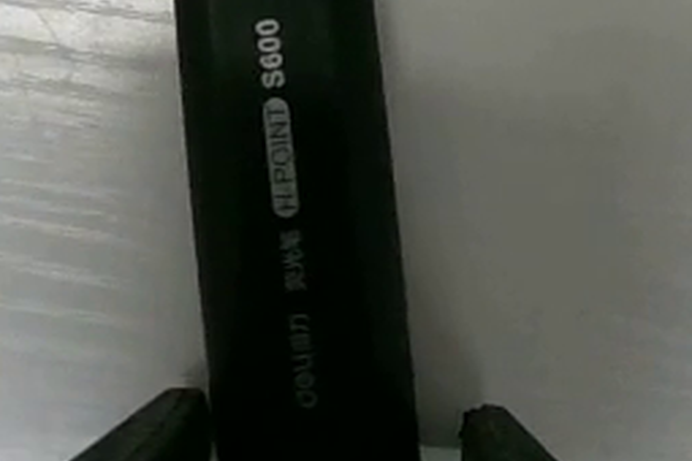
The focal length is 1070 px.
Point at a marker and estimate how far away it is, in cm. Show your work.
Position in the image: (278, 52)
Edges: (210, 369), (407, 349)
Size in pixels = sqrt((407 - 210)**2 + (369 - 349)**2) = 198 px
True size ~ 2.5 cm
Depth = focal length * true size / size in pixels = 1070 * 2.5 / 198 = 13.5 cm
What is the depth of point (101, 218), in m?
0.142
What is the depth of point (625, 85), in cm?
13.8
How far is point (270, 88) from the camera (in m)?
0.126
